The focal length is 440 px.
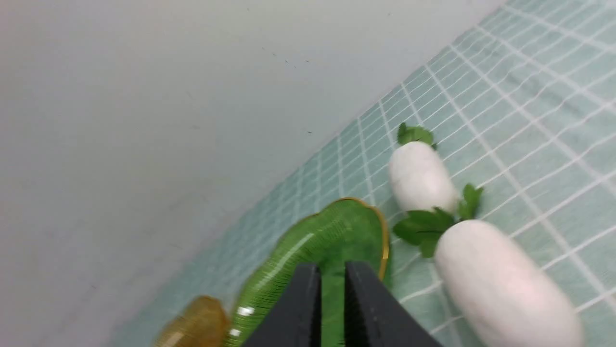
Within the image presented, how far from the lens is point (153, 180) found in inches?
35.45

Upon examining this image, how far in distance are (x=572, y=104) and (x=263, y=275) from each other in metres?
0.376

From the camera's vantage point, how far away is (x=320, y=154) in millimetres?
829

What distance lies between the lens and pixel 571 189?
1.076ft

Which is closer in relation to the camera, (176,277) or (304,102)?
(304,102)

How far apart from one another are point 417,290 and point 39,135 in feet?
2.641

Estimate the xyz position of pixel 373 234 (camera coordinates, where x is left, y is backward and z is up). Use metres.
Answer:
(-0.058, -0.449, -0.054)

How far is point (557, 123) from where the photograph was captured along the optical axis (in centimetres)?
39.5

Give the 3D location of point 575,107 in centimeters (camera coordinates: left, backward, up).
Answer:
(-23.0, -39.2, 6.6)

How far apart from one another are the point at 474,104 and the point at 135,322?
0.871m

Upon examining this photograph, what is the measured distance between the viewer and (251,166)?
880mm

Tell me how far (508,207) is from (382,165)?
0.810 ft

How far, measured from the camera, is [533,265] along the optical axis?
0.266 m

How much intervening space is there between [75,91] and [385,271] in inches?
27.76

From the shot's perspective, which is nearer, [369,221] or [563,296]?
[563,296]

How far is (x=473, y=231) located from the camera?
30.1 centimetres

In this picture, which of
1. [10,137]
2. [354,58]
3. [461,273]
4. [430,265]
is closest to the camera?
[461,273]

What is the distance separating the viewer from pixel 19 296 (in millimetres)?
1073

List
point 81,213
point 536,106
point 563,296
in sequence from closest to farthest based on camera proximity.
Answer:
1. point 563,296
2. point 536,106
3. point 81,213

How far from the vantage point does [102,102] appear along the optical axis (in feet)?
2.671

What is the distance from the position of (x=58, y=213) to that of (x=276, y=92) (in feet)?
1.819

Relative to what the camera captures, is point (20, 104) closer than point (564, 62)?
No

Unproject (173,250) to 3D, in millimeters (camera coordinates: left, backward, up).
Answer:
(327, -995, -156)
